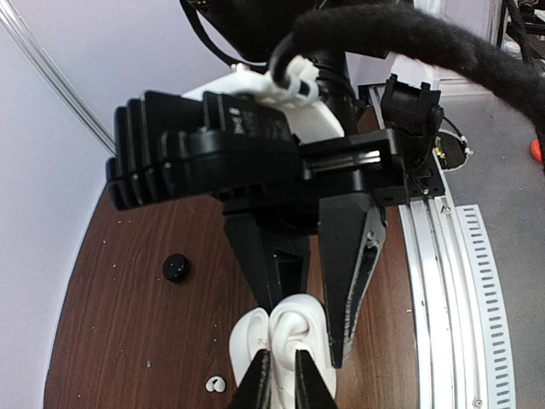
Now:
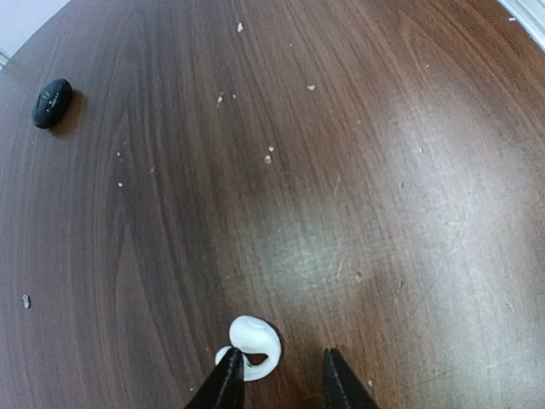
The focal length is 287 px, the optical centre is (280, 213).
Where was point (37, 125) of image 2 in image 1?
[166, 277]
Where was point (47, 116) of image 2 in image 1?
[175, 277]
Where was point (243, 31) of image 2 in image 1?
hidden
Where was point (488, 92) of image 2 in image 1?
[362, 354]
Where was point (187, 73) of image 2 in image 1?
[251, 301]
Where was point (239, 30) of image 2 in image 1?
hidden
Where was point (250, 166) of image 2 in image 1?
hidden
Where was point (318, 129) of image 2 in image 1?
hidden
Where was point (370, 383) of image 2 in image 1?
out of view
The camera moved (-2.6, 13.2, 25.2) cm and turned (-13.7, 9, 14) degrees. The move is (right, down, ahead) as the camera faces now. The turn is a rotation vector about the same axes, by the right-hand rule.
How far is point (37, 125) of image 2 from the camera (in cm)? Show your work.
Match in image 1: (166, 277)
Lens distortion: too large to triangulate
Depth by eye: about 18.4 cm
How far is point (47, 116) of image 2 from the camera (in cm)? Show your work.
Match in image 1: (175, 277)
Lens distortion: too large to triangulate
Depth by eye: about 17.9 cm
